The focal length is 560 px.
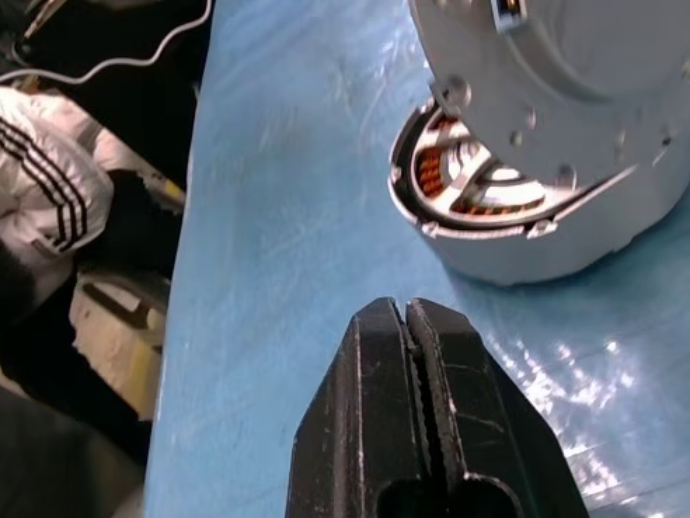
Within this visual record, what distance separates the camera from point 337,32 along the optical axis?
0.357 meters

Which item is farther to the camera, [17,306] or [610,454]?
[17,306]

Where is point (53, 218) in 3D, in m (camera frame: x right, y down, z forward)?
(-0.454, -0.063, 0.852)

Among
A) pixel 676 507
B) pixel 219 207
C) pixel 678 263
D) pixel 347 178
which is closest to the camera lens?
pixel 676 507

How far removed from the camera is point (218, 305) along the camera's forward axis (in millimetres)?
261

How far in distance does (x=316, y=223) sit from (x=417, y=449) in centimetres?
19.6

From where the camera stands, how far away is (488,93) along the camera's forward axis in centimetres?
12.1

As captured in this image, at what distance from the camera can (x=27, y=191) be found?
2.762ft

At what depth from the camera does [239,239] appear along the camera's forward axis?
0.283 metres

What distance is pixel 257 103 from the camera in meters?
0.368

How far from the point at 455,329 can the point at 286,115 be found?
0.276 metres

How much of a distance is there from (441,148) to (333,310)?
0.073m

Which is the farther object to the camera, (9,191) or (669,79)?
(9,191)

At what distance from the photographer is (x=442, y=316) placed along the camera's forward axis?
0.083 m

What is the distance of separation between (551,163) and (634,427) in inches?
2.69

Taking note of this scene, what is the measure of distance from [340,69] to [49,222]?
0.699 meters

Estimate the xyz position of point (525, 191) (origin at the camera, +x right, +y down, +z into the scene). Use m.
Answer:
(0.052, -0.019, 0.158)

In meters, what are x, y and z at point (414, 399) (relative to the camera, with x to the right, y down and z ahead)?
(0.009, 0.018, 0.068)

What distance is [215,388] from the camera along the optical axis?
228 mm

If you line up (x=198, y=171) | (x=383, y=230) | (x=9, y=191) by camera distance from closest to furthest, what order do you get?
(x=383, y=230) < (x=198, y=171) < (x=9, y=191)

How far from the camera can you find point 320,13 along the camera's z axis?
393mm

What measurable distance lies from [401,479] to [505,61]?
0.094 metres
